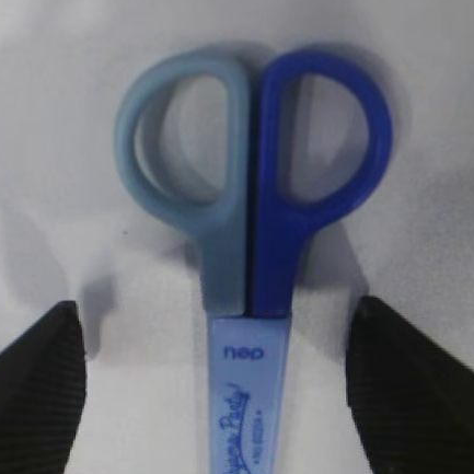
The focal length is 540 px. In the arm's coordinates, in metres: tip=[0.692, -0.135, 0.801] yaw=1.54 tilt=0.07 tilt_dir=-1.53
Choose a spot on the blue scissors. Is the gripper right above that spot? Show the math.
Blue scissors: at (249, 256)
Spot straight below the gripper: (212, 313)
Offset right in the picture ≈ 0.009 m
Offset up in the picture ≈ 0.015 m
Picture right, in the arm's axes = (cos(yaw), sin(yaw)) = (cos(1.54), sin(1.54)) = (0.031, 1.000)
Picture up, in the arm's axes = (-sin(yaw), cos(yaw)) = (-1.000, 0.031)
Move = offset right × picture right + offset up × picture up = 0.009 × (0.031, 1.000) + 0.015 × (-1.000, 0.031) = (-0.015, 0.009) m
New position = tip + move = (0.692, -0.135) + (-0.015, 0.009) = (0.677, -0.126) m
Distance to move = √((-0.015)² + 0.009²) = 0.017 m
Lined up (within 0.02 m)? 0.017 < 0.02, so yes
